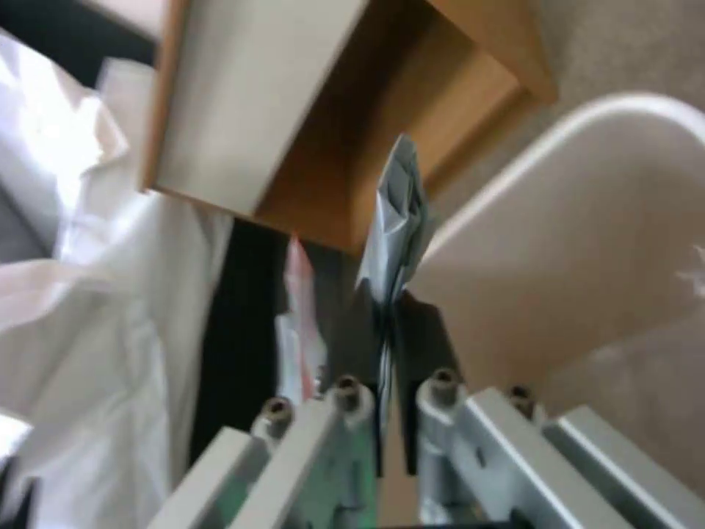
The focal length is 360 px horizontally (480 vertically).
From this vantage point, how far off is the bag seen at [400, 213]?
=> 0.124m
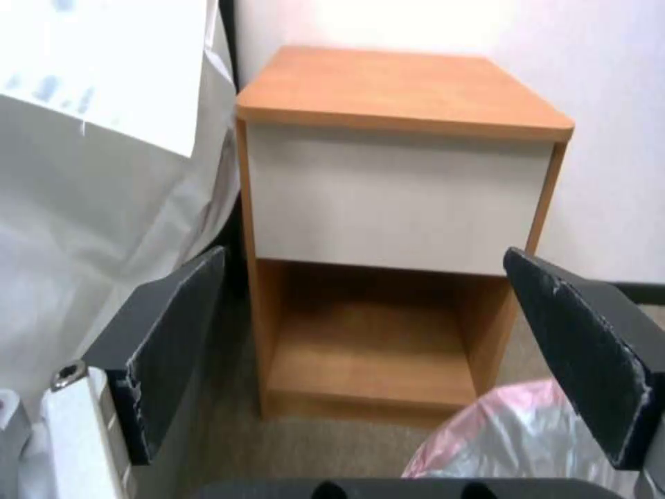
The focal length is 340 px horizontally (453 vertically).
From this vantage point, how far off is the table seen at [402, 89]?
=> 0.448m
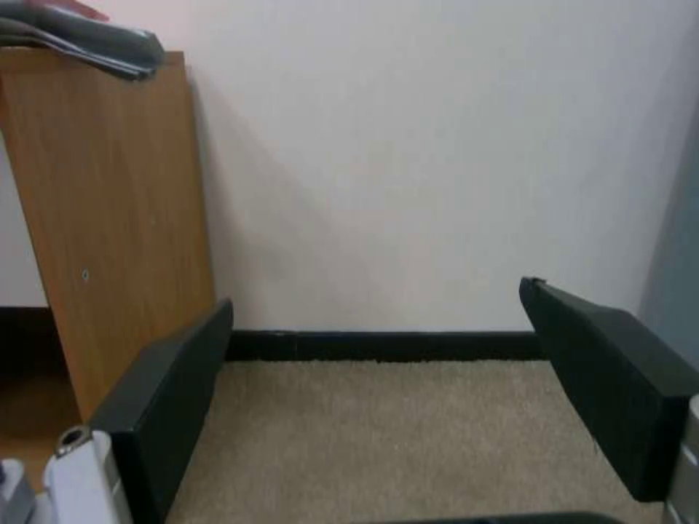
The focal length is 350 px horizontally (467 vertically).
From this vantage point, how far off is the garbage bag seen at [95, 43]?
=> 0.303m
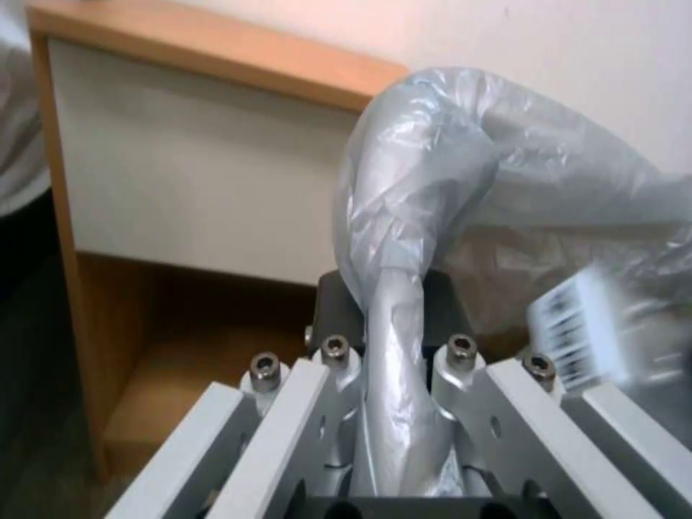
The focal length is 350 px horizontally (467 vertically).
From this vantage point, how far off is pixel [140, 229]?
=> 0.338m
